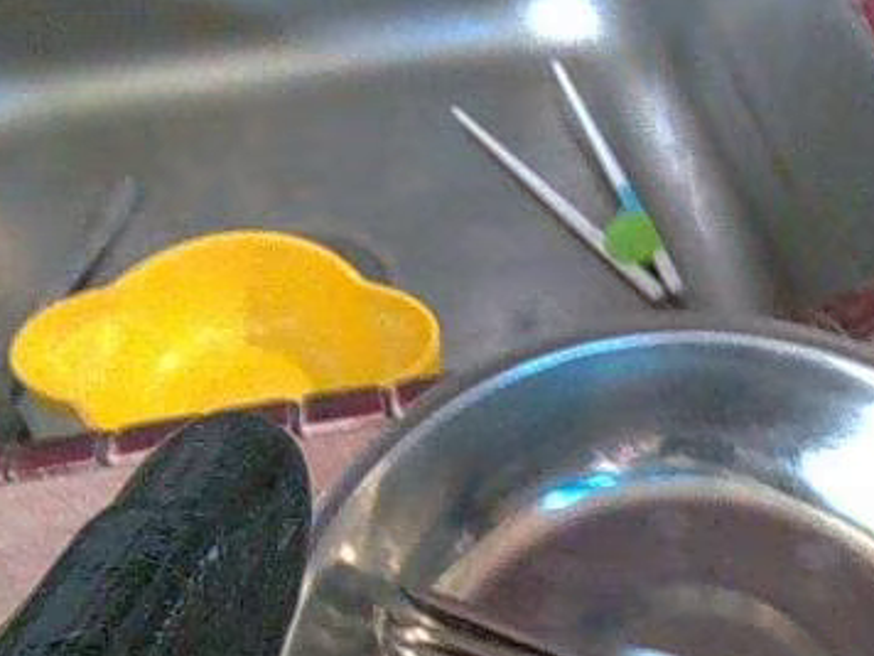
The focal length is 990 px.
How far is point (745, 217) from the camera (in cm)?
41.1
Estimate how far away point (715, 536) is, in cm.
19.2
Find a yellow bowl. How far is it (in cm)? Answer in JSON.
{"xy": [229, 320], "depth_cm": 38.9}
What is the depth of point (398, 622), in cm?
17.7
